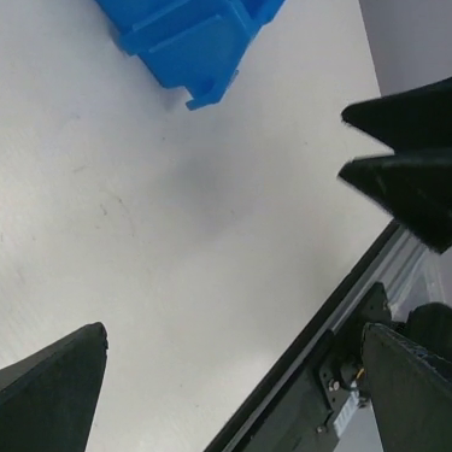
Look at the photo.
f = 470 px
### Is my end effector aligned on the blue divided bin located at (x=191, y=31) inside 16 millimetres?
no

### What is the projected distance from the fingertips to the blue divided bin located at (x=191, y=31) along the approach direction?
24.6 centimetres

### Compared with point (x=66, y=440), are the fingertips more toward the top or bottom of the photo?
top

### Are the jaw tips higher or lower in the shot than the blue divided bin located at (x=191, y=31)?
lower

